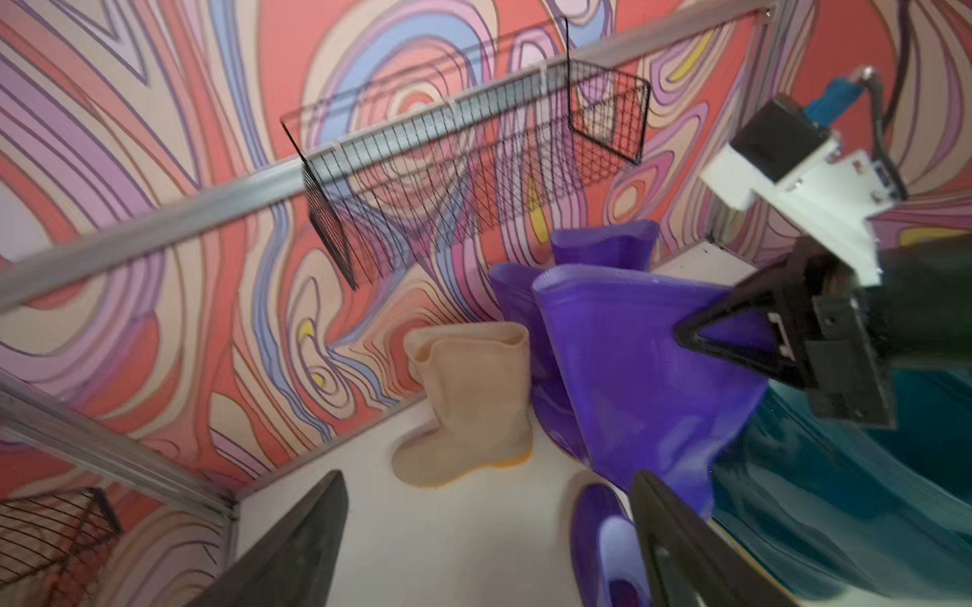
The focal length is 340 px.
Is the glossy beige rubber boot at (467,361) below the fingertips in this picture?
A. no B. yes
A
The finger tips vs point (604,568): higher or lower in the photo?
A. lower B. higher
B
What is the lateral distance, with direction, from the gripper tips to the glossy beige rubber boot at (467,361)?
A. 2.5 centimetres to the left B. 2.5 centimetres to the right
A
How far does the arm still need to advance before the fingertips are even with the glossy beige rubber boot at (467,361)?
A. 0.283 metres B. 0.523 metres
A
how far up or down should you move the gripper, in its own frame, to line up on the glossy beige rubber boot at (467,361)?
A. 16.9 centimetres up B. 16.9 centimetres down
B
